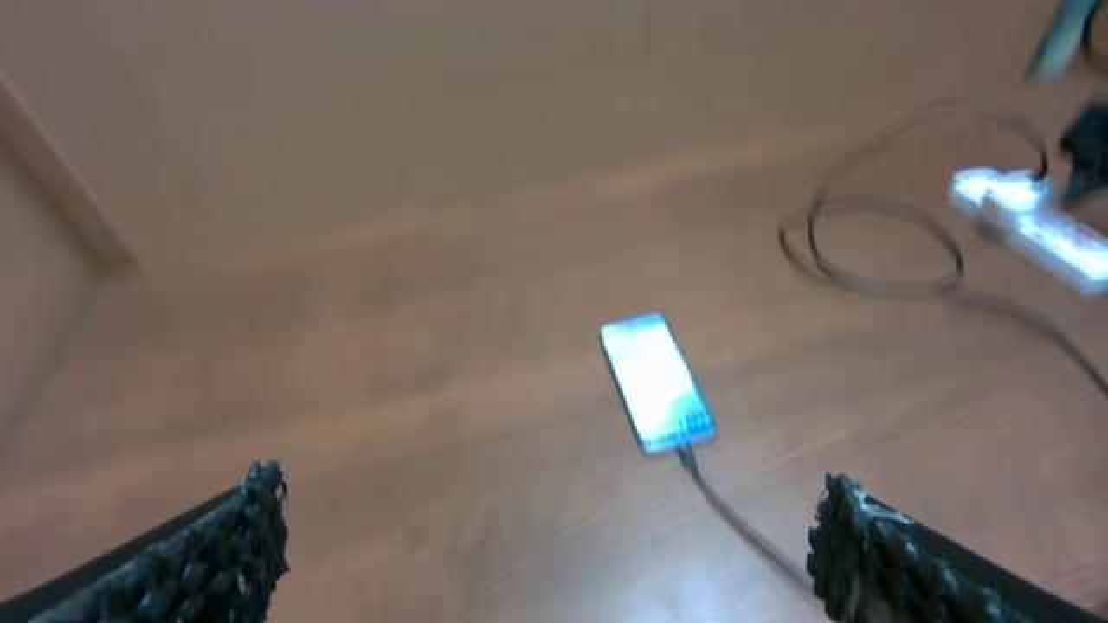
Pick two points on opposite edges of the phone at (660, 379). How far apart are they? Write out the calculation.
Physical size ≈ 7.6 cm
Edge pixels: (621, 396), (687, 369)
Size in pixels = √((687 - 621)² + (396 - 369)²) = 71 px
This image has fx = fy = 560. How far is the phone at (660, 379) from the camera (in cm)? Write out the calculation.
Depth = focal length · physical size / size in pixels = 560 · 7.6 / 71 = 59.9 cm
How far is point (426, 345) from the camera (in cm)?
67.6
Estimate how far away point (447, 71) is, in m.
0.768
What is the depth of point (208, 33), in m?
0.682
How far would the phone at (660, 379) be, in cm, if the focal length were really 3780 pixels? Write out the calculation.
Depth = focal length · physical size / size in pixels = 3780 · 7.6 / 71 = 404.6 cm
